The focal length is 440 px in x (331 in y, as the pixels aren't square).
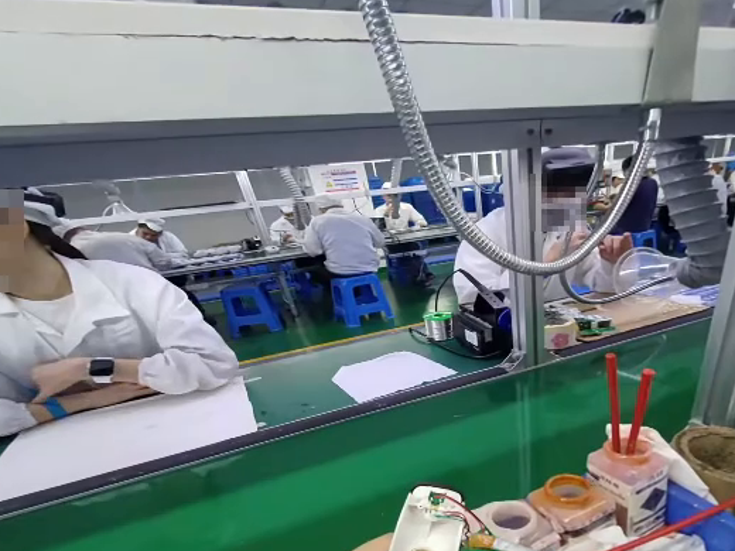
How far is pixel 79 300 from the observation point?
2.901ft

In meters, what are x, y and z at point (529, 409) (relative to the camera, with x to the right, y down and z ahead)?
(0.316, 0.342, 0.781)

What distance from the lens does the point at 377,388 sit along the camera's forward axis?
29.01 inches

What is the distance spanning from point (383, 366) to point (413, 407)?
0.739ft

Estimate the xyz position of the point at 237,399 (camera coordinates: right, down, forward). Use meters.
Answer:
(-0.240, 0.300, 0.794)

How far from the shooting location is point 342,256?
3.754 m

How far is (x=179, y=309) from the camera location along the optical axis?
90.8 centimetres

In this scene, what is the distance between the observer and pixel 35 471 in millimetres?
623

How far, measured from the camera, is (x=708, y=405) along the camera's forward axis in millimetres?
421

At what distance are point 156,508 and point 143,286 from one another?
55.8 centimetres

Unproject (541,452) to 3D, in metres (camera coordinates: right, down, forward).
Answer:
(0.376, 0.506, 0.833)

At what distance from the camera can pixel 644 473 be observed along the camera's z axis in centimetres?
28.3

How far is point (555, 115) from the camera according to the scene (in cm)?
62.1

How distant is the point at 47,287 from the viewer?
86.7 cm
